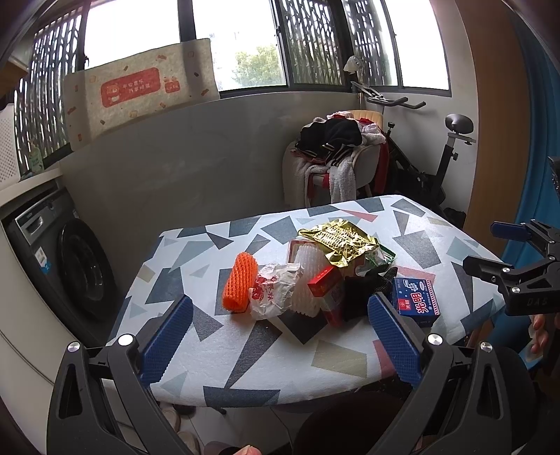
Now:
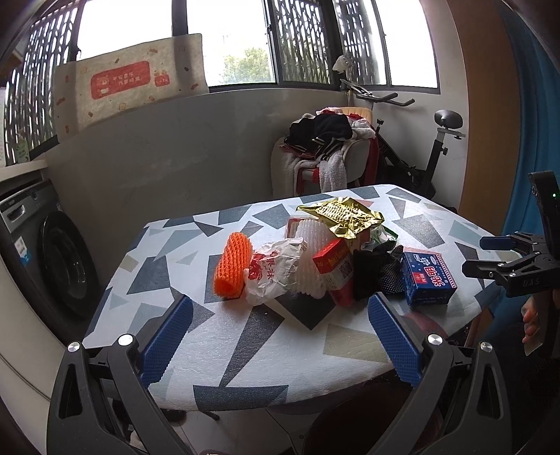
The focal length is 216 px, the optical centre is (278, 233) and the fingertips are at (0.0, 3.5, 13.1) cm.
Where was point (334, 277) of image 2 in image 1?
[325, 301]
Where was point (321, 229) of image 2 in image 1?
[318, 255]
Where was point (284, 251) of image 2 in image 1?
[282, 278]
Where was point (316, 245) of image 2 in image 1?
[312, 270]
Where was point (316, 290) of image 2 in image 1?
[310, 311]
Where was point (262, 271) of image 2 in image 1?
[263, 293]
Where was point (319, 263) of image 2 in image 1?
[313, 288]
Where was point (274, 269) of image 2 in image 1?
[273, 293]
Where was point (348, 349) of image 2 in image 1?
[333, 363]
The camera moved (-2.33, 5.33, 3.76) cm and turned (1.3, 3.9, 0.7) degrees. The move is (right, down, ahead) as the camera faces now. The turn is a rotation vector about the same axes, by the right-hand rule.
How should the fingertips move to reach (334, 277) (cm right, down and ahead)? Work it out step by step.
In image 1: (325, 301)
Lens distortion: too large to triangulate
Depth ≈ 28.4 cm
Right of the camera ≈ 7.6 cm
Down from the camera ≈ 6.1 cm
Offset = (right, down, depth) − fingertips = (7.6, 6.1, 28.4) − (0.0, 3.5, 13.1) = (7.6, 2.6, 15.3) cm
Between the fingers? no
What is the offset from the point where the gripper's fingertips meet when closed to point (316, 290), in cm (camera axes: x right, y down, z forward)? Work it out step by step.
In image 1: (310, 311)
Lens distortion: too large to triangulate
Depth ≈ 29.6 cm
Right of the camera ≈ 5.5 cm
Down from the camera ≈ 8.2 cm
Offset = (right, down, depth) − fingertips = (5.5, 8.2, 29.6) − (0.0, 3.5, 13.1) = (5.5, 4.7, 16.5) cm
Between the fingers? no
